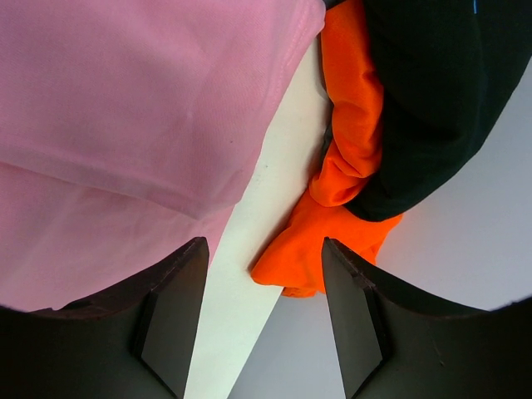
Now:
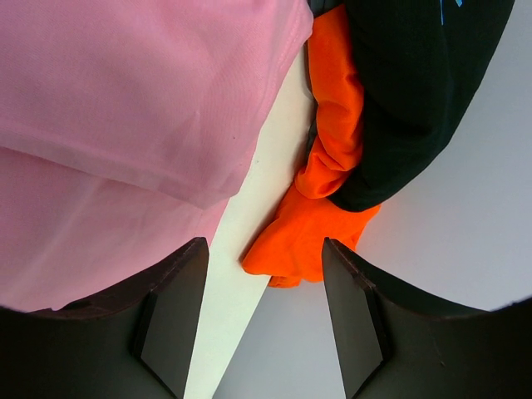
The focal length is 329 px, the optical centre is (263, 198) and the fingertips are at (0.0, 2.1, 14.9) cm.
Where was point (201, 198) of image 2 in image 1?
[195, 208]
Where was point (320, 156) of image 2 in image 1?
[335, 161]
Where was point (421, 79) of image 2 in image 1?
[449, 76]
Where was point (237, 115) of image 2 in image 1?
[235, 117]
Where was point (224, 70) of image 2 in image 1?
[219, 66]
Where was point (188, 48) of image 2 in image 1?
[175, 41]
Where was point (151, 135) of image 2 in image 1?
[136, 139]
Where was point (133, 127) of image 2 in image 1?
[114, 130]
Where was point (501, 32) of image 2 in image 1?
out of view
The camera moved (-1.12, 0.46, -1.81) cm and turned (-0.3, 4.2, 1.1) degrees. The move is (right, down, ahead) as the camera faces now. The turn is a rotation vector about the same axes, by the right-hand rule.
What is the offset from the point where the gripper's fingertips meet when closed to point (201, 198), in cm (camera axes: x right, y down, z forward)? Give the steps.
Same point in image 1: (195, 208)
Lens distortion: small
With the camera's turn undone = (195, 208) rotated by (0.3, -4.2, -1.1) degrees = (170, 208)
Shift in x = 170 - 201 = -31 px
Pixels from centre = 170 - 263 = -93 px
Depth = (focal length * move right - pixels from centre * move ahead) / shift = (329 * (-1.12) - (-93) * (-1.81)) / (-31) = (-368.48 - 168.33) / (-31) = -536.81 / (-31) = 17.3 cm
Right of the camera = (x - centre x) * depth / focal length = (201 - 263) * 17.3 / 329 = -3.3 cm
Down from the camera = (y - centre y) * depth / focal length = (198 - 198) * 17.3 / 329 = 0.0 cm
Offset = (right, down, depth) - fingertips = (-3.3, 0.0, 17.3) - (0.0, 2.1, 14.9) = (-3.3, -2.1, 2.4) cm
Is that point where the fingertips would close? no
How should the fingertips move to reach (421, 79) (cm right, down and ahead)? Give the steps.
Same point in image 1: (449, 76)
Lens distortion: small
With the camera's turn undone = (449, 76) rotated by (0.3, -4.2, -1.1) degrees = (416, 75)
Shift in x = 416 - 421 = -5 px, too small to triangulate
Estimated depth ~ 19.2 cm
Right of the camera ~ 9.4 cm
Down from the camera ~ -7.0 cm
Offset = (right, down, depth) - fingertips = (9.4, -7.0, 19.2) - (0.0, 2.1, 14.9) = (9.4, -9.1, 4.3) cm
Is that point where the fingertips would close? no
